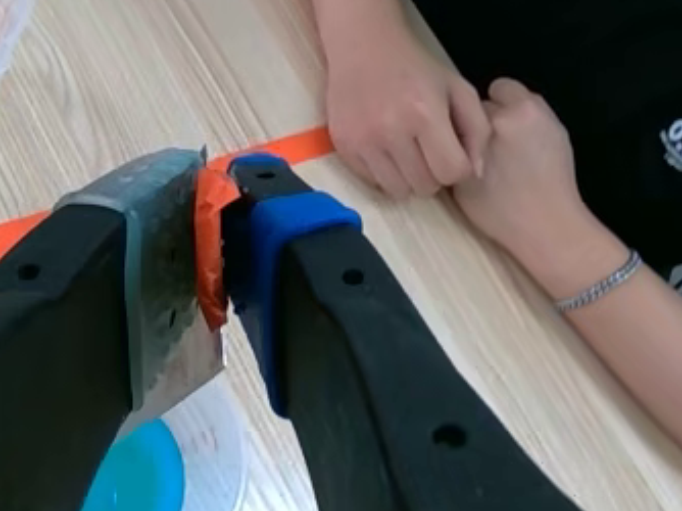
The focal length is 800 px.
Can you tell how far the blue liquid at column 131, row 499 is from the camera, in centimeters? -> 36.4 cm
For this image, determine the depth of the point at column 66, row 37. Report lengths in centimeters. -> 46.1 cm
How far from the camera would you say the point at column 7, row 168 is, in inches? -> 16.2 in
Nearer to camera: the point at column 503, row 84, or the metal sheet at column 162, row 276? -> The metal sheet at column 162, row 276
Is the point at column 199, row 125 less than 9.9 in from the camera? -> No
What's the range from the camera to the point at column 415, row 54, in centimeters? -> 51.8 cm
